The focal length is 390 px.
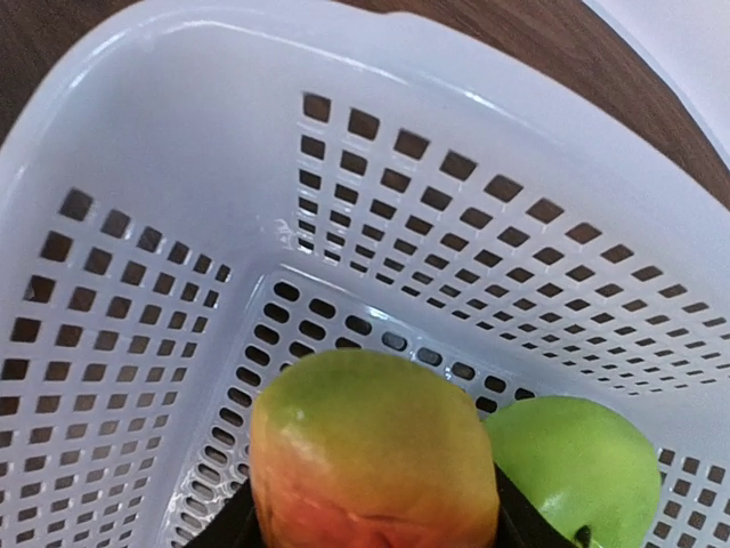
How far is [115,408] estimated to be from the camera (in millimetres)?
95

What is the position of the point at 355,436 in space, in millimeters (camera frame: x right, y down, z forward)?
(-3, 29, 64)

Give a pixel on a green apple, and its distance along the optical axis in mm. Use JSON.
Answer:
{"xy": [570, 468], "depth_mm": 89}

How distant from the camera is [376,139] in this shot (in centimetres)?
7.8

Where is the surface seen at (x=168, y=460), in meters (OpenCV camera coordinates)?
(-0.081, 0.076, 0.128)

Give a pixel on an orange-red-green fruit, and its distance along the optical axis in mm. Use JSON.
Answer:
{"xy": [365, 434], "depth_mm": 65}

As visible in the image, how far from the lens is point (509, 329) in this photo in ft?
0.44

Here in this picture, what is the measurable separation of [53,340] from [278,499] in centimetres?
6.2

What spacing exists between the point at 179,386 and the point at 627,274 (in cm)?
14.4

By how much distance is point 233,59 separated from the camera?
2.63 inches

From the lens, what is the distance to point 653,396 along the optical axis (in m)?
0.13

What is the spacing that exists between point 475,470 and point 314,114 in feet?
0.26

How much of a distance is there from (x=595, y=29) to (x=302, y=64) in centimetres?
23.9

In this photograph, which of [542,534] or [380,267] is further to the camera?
[380,267]

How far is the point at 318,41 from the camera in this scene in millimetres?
61

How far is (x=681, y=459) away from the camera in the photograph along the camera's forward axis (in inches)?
4.63

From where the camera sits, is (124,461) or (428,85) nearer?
(428,85)

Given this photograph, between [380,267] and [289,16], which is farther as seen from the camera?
[380,267]

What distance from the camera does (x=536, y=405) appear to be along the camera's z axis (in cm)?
11.3
